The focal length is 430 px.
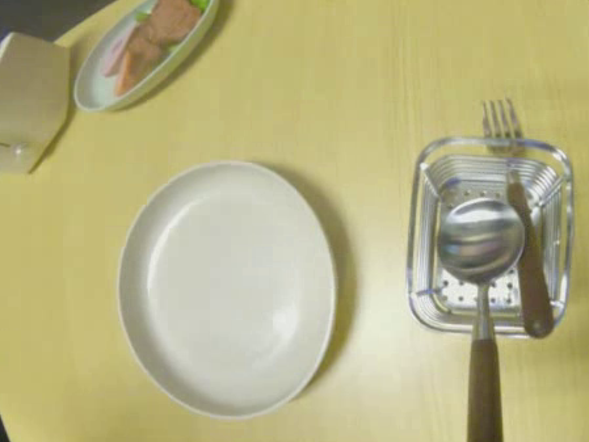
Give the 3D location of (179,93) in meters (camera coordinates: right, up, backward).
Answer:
(-0.130, 0.147, -0.409)

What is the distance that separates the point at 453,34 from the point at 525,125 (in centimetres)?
11.1

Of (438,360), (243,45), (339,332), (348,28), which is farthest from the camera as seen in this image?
(243,45)

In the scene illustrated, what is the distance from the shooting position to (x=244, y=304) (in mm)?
323

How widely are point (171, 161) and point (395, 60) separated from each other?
8.39 inches

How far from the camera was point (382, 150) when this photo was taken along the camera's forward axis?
0.993 ft

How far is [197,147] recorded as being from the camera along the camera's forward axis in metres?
0.378

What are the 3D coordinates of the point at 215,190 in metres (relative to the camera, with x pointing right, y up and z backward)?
(-0.066, 0.030, -0.349)

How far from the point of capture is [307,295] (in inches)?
11.73

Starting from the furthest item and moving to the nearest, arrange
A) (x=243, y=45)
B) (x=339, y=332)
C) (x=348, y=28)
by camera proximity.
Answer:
(x=243, y=45) > (x=348, y=28) > (x=339, y=332)

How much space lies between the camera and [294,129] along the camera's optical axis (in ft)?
1.108

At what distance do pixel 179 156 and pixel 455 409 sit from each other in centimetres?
33.3

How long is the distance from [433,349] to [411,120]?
0.612 feet

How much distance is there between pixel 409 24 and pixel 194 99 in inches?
7.98

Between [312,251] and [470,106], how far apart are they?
160mm

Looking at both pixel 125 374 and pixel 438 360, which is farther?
pixel 125 374

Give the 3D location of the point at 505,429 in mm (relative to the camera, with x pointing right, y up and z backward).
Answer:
(131, -158, -226)

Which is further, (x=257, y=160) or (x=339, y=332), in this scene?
(x=257, y=160)

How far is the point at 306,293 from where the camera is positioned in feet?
0.980

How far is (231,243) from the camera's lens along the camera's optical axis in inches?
13.23

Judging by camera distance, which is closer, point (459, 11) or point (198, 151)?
point (459, 11)

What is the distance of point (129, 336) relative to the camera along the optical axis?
0.344m

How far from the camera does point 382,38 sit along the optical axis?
1.074 ft
